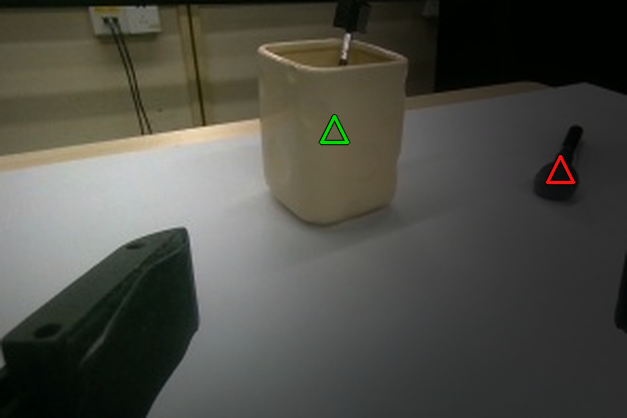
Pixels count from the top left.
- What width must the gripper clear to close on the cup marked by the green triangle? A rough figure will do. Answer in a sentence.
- To fit around the cup marked by the green triangle, the fingers should spread 93 millimetres.
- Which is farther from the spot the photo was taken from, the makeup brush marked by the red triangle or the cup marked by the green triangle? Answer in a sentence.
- Out of the makeup brush marked by the red triangle and the cup marked by the green triangle, the one further from the camera is the makeup brush.
